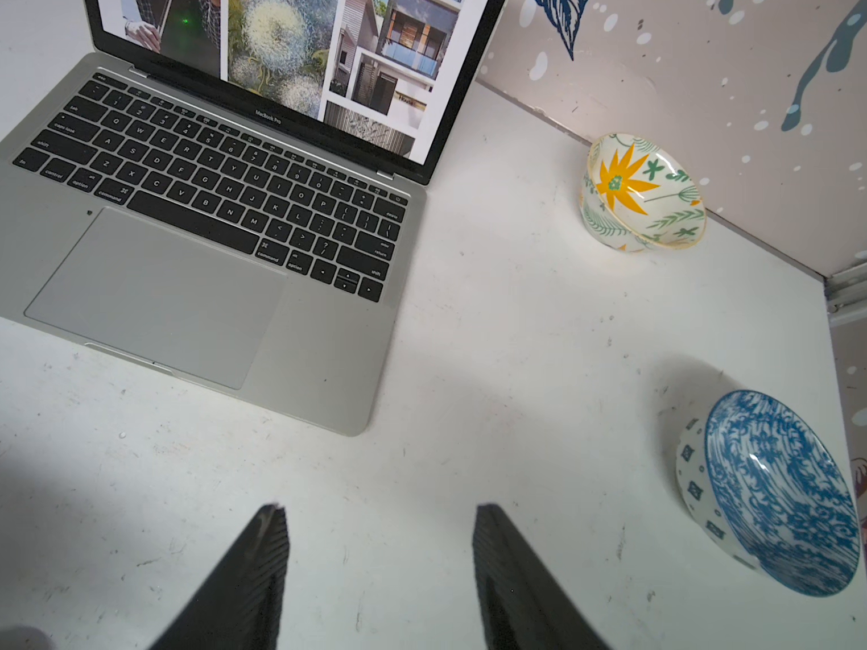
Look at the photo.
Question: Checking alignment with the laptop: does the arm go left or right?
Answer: Hmm, left.

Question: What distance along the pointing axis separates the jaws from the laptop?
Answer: Close to 220 millimeters.

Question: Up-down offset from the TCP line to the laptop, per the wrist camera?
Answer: It's 14 millimeters up.

